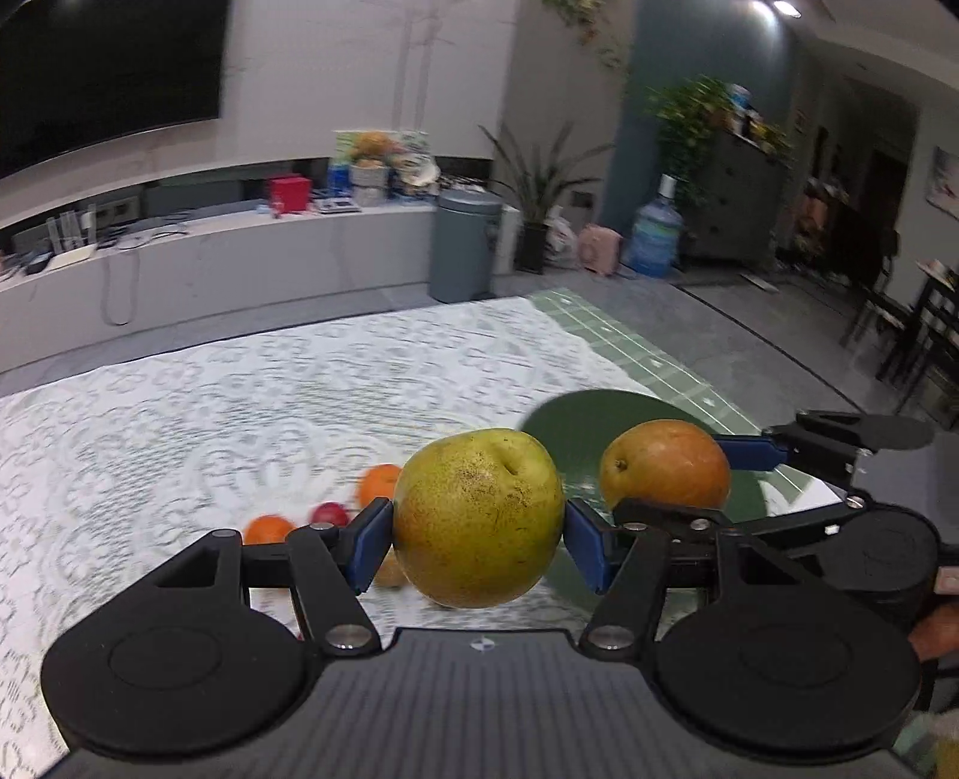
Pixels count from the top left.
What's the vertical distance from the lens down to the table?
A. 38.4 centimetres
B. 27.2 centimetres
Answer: B. 27.2 centimetres
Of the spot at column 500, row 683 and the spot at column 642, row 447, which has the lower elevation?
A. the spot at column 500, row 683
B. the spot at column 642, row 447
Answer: B. the spot at column 642, row 447
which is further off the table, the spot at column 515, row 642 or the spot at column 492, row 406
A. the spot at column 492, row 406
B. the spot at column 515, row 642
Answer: B. the spot at column 515, row 642
